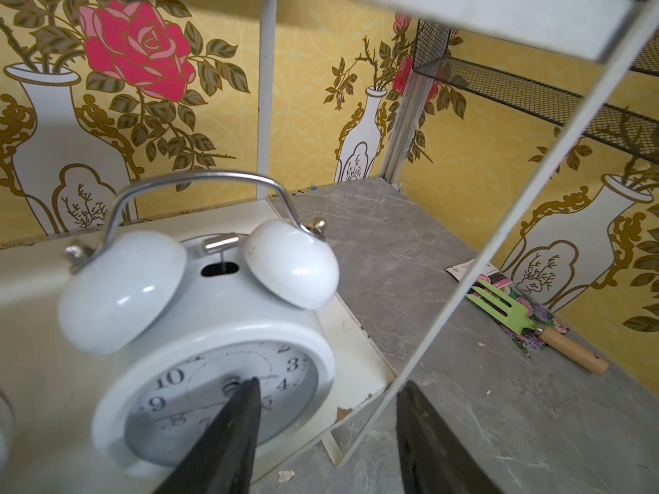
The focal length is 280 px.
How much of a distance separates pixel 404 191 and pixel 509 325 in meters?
0.44

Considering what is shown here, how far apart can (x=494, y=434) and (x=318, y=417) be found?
28.4 cm

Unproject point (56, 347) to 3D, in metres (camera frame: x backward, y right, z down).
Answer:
(-0.147, -0.148, 0.051)

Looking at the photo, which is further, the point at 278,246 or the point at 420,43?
the point at 420,43

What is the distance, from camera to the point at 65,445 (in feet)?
0.40

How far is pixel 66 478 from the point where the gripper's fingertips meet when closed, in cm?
11.5

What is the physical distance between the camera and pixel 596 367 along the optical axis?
39.9 centimetres

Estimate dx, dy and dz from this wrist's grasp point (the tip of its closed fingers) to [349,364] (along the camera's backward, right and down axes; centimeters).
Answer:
(-7.6, 1.4, 2.0)

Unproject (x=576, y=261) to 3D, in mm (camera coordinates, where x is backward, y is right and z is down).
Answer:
(-506, 442, 24)

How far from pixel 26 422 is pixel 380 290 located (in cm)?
39.3

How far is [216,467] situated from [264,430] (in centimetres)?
5.7

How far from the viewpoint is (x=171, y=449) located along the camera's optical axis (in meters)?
0.10

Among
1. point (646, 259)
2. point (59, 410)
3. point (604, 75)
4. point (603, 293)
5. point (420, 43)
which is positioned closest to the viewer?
point (604, 75)

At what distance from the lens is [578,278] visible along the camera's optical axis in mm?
508

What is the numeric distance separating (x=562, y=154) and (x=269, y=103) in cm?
20.9

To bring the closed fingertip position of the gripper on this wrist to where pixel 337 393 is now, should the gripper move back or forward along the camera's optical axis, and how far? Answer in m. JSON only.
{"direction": "forward", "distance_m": 0.063}

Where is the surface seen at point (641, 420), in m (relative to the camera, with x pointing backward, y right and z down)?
(-0.375, 0.406, 0.212)

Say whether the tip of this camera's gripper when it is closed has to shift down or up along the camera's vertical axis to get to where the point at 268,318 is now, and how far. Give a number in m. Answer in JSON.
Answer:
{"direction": "up", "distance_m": 0.028}

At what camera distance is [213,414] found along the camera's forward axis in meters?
0.10

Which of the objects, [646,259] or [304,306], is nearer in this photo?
[304,306]

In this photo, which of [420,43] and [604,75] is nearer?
[604,75]

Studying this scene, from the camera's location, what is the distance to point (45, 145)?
359 mm

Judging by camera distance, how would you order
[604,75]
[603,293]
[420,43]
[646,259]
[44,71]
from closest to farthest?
1. [604,75]
2. [44,71]
3. [646,259]
4. [603,293]
5. [420,43]

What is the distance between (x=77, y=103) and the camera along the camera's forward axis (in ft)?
1.16

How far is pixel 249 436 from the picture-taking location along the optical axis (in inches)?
3.30

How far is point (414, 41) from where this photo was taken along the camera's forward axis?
601 mm

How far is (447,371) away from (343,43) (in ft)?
1.80
